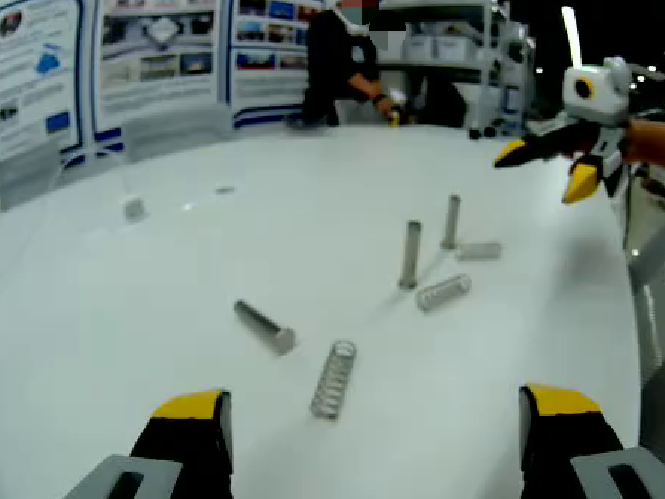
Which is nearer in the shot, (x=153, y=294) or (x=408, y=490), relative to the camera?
(x=408, y=490)

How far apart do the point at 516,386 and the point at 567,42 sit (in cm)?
541.5

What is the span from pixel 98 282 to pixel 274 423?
0.250m

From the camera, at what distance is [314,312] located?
23.8cm

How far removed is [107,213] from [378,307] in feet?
1.593

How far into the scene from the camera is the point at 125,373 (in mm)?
172

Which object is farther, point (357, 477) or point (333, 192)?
point (333, 192)

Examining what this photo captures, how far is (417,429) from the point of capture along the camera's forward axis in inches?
5.68

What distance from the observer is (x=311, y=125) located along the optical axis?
1069 millimetres

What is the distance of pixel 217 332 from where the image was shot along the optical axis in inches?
8.49

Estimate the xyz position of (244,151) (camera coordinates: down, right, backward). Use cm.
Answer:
(-28.6, -26.4, -87.8)

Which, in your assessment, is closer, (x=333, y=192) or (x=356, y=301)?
(x=356, y=301)

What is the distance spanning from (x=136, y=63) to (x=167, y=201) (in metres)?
1.724

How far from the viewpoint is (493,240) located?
34.0 cm

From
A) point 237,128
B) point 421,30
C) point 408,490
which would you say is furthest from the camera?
point 421,30

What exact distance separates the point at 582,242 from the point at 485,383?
1.019 ft

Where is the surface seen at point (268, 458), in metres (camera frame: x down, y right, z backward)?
(0.104, -0.035, -0.132)

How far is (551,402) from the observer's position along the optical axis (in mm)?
76

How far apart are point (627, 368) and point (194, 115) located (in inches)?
49.53

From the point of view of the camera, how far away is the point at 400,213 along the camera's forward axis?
413 mm

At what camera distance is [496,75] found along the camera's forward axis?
2.179m

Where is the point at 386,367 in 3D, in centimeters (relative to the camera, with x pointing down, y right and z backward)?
(7.4, 3.2, -18.7)

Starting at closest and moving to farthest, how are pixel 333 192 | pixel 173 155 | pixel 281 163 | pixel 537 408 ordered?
pixel 537 408 → pixel 333 192 → pixel 281 163 → pixel 173 155
